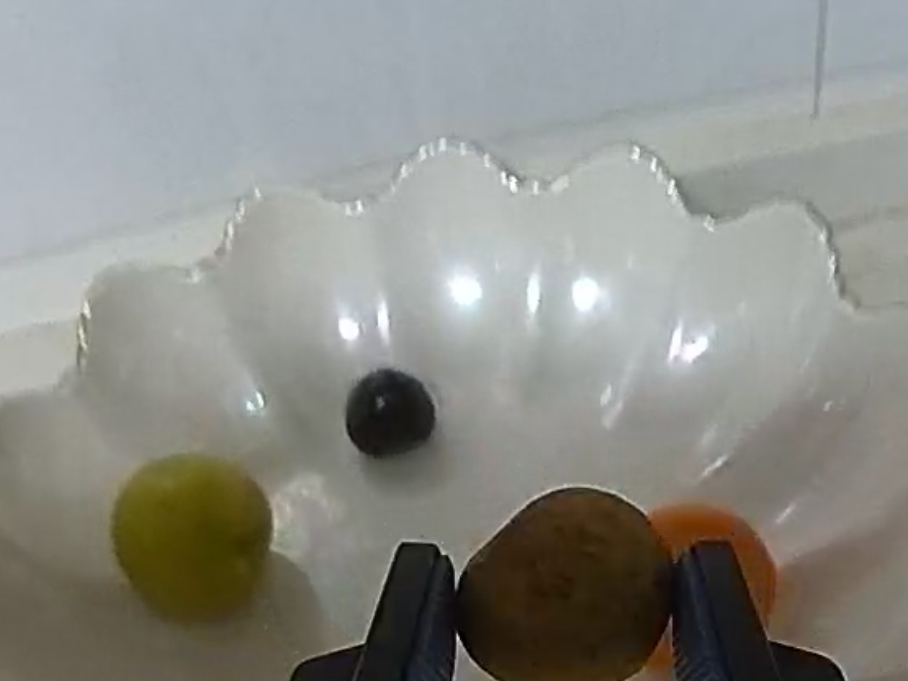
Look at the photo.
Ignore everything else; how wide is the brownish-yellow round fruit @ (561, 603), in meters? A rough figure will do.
Around 0.03 meters
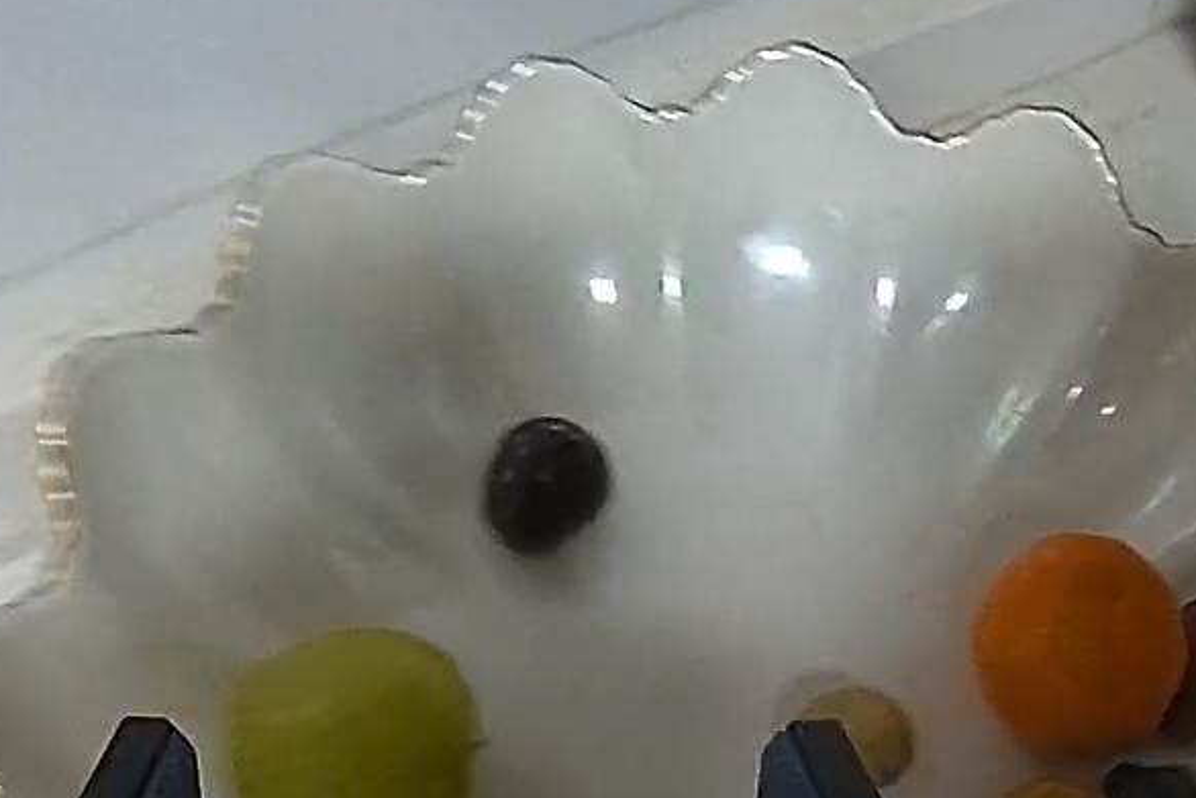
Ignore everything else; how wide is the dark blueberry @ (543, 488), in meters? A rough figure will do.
Around 0.03 meters
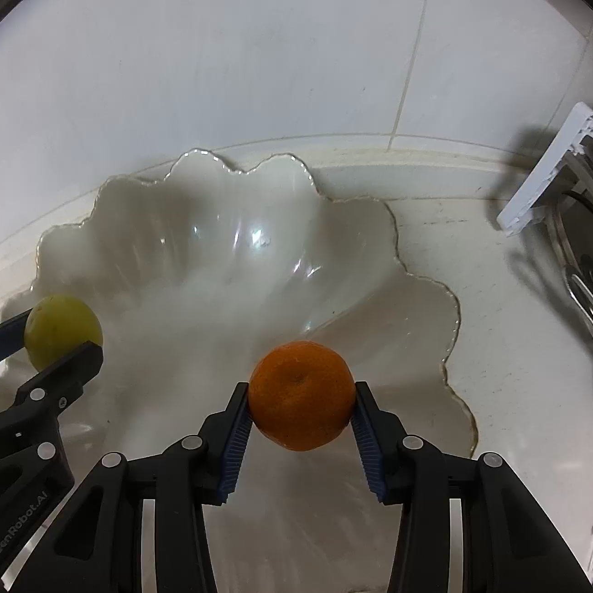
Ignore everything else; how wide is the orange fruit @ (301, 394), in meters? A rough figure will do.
Around 0.04 meters
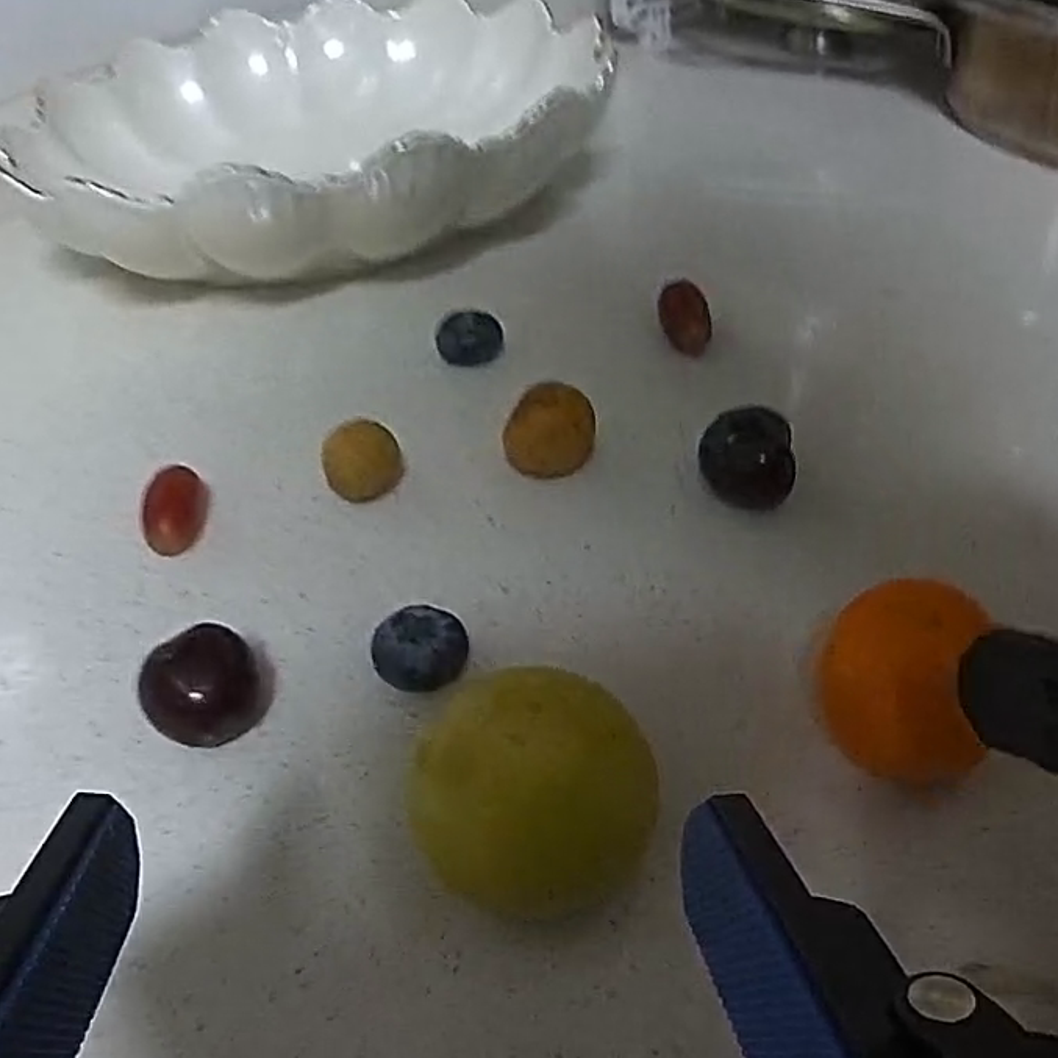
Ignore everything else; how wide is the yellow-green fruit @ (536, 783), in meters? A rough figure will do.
Around 0.05 meters
